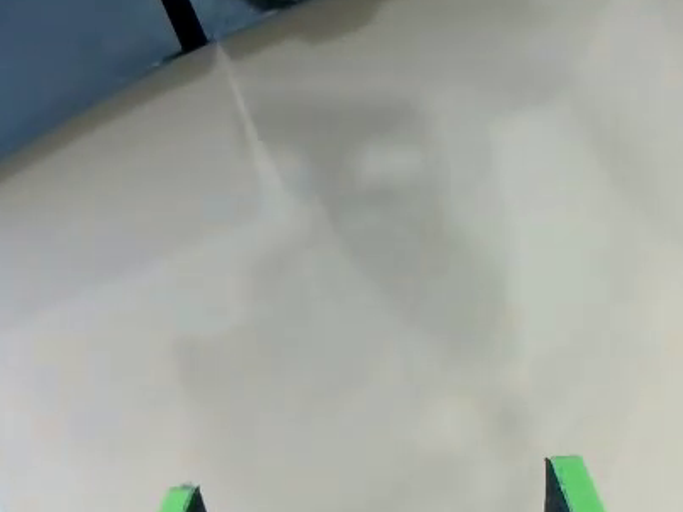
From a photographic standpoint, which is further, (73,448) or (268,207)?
(73,448)

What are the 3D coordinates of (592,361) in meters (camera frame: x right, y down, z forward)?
(0.124, 0.051, 0.284)

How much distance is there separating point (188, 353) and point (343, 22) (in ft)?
0.57

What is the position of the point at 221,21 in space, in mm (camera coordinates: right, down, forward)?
(-44, -85, 209)

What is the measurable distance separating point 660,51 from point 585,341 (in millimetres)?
149

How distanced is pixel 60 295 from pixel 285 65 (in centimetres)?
15.9

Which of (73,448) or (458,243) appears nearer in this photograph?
(458,243)

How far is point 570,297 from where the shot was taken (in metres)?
0.28

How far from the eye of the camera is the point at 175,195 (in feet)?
0.92

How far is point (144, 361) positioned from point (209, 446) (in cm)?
5.4

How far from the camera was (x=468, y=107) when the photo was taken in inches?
10.63

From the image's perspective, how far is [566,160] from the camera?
271 millimetres

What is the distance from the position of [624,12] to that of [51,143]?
0.936 feet

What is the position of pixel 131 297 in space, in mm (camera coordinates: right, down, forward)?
(-103, 19, 289)

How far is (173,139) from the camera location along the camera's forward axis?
277mm

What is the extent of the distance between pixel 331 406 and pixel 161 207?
0.13m

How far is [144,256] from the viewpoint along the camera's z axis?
0.938ft

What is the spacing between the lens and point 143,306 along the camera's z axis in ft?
0.95

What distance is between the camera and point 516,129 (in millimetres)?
270

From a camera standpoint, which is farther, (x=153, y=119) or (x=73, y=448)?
(x=73, y=448)

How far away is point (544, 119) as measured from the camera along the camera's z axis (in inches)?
10.58
